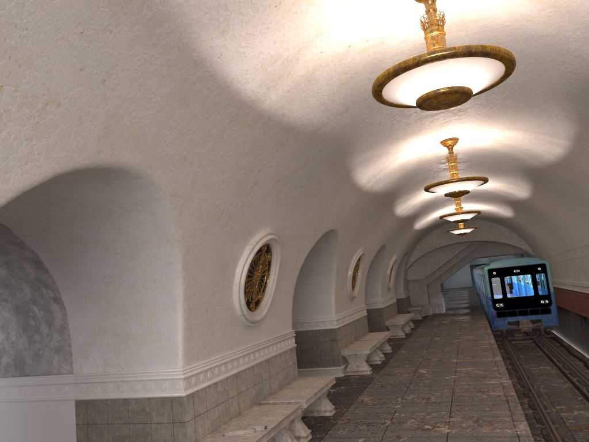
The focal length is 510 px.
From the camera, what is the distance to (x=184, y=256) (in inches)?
189

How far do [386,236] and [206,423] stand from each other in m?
9.92

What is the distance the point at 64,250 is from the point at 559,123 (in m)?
6.21

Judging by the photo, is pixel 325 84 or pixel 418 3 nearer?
pixel 418 3

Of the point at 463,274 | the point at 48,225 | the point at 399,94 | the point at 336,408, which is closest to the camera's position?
the point at 399,94

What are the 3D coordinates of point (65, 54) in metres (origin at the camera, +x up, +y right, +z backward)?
(0.88, -1.21, -2.71)

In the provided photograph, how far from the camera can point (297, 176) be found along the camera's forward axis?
20.8 ft

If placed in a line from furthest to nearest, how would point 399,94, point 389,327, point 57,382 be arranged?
point 389,327, point 57,382, point 399,94

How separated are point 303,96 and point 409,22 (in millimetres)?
1147

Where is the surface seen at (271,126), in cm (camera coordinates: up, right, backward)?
(92, -22, -494)

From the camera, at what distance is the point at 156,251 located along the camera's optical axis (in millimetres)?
4747

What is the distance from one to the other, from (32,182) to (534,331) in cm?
2179

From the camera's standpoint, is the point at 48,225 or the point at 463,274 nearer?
the point at 48,225

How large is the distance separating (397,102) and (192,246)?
2.33 m

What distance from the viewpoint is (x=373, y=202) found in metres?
10.3

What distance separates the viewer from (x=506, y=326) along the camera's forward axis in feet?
58.7

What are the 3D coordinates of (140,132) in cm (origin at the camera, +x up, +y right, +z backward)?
(62, -107, -354)

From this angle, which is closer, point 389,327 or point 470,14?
point 470,14

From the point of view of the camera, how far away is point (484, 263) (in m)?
60.3

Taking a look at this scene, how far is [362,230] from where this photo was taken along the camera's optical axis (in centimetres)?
1135

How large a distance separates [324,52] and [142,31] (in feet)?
5.92

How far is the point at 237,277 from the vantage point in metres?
5.94

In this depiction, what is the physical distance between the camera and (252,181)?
17.8 feet
